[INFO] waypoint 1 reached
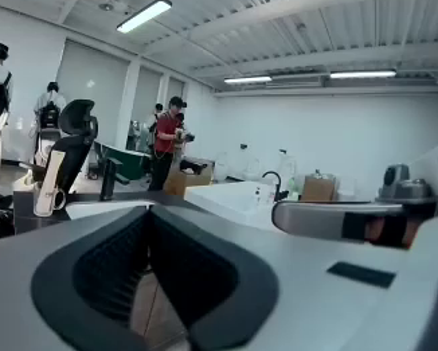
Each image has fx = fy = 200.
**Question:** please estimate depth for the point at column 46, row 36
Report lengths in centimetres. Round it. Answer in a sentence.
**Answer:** Along the camera's viewing axis, the point at column 46, row 36 is 202 cm out.

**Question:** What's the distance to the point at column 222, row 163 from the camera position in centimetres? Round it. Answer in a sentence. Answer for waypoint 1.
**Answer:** The distance between the lens and the point at column 222, row 163 is 598 cm.

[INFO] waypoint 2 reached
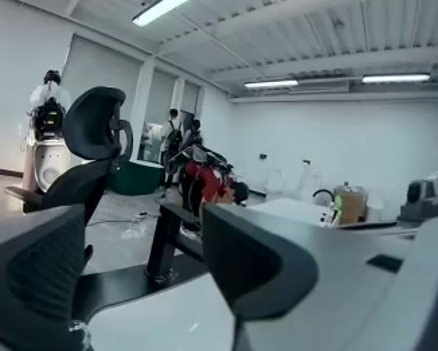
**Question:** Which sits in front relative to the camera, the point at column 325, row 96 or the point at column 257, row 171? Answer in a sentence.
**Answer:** In this photo, of the point at column 325, row 96 and the point at column 257, row 171, the one closer to the camera is the point at column 325, row 96.

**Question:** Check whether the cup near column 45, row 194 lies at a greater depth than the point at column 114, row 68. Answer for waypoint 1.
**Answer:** Nope

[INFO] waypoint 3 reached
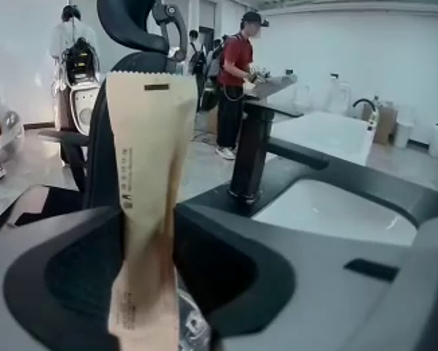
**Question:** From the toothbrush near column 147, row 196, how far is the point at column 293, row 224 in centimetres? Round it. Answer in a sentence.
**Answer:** The Euclidean distance from the toothbrush near column 147, row 196 to the point at column 293, row 224 measures 41 cm.

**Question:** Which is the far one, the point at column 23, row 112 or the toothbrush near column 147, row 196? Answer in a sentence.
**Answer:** Of the two, the point at column 23, row 112 and the toothbrush near column 147, row 196, the farther is the point at column 23, row 112.

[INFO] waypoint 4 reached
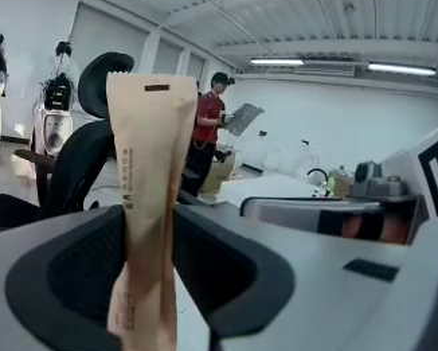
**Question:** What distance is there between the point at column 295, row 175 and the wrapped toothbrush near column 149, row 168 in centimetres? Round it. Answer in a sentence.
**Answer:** The 3D distance between the point at column 295, row 175 and the wrapped toothbrush near column 149, row 168 comes to 511 cm.

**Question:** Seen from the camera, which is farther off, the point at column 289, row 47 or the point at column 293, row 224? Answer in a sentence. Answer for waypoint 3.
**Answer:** Between the point at column 289, row 47 and the point at column 293, row 224, the greater distance from the camera belongs to the point at column 289, row 47.

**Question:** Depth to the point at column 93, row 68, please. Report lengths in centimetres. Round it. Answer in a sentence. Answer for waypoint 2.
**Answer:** The point at column 93, row 68 is at a depth of 262 cm.

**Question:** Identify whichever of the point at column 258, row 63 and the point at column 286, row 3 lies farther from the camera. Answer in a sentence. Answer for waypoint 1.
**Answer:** Of the two, the point at column 258, row 63 and the point at column 286, row 3, the farther is the point at column 258, row 63.

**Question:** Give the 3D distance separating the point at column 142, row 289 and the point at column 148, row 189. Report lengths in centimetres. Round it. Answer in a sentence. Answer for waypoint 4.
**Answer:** The estimated distance from the point at column 148, row 189 to the point at column 142, row 289 is 7 cm.

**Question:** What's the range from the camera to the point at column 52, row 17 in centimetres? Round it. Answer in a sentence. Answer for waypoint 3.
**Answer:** The camera is separated from the point at column 52, row 17 by 152 cm.

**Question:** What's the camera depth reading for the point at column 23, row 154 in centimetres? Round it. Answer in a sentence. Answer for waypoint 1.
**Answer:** The range from the camera to the point at column 23, row 154 is 241 cm.

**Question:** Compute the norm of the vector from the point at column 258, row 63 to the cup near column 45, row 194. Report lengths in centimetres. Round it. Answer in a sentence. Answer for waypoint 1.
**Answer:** The actual distance between the point at column 258, row 63 and the cup near column 45, row 194 is close to 444 cm.

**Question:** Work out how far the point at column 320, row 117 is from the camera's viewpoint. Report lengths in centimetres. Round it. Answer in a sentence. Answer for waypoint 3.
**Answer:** Seen from the camera, the point at column 320, row 117 lies at a depth of 216 cm.

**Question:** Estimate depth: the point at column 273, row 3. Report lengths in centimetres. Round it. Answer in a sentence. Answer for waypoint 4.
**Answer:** Looking through the camera, the point at column 273, row 3 is about 229 cm away.

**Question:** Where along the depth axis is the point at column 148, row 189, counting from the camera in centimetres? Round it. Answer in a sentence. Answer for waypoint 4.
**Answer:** The point at column 148, row 189 has a depth from the camera of 11 cm.

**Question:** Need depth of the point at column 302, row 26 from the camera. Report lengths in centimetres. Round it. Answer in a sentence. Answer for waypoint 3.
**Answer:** The point at column 302, row 26 appears at a camera distance of 383 cm.

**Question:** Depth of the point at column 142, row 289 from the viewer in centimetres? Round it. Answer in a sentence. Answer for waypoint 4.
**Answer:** The point at column 142, row 289 has a depth from the camera of 12 cm.

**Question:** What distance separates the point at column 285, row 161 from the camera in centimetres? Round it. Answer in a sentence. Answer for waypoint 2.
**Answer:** The camera sees the point at column 285, row 161 at a depth of 498 cm.

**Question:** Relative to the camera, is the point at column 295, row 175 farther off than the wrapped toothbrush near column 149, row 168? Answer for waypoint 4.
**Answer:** Yep

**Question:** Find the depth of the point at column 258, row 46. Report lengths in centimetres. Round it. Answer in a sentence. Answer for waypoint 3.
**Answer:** The camera depth at the point at column 258, row 46 is 453 cm.

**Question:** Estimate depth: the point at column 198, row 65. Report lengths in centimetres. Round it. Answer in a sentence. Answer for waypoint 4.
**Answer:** Relative to the camera, the point at column 198, row 65 sits at a depth of 426 cm.

